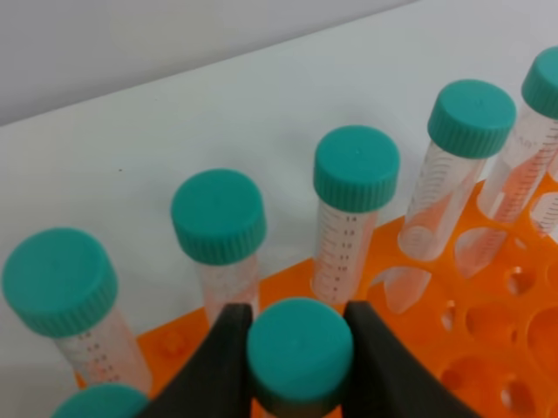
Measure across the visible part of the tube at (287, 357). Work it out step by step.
Actual size ≈ 1.9 cm
Edge pixels: (247, 357), (353, 357)
Size in pixels = 353 - 247 = 106 px
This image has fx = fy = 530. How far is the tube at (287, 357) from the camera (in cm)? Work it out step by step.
Distance from the camera = focal length · actual size / size in pixels = 530 · 1.9 / 106 = 9.5 cm
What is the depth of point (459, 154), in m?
0.169
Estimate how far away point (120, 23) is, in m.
0.358
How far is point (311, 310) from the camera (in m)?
0.102
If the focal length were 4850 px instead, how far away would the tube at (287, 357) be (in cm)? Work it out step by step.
Distance from the camera = focal length · actual size / size in pixels = 4850 · 1.9 / 106 = 86.9 cm
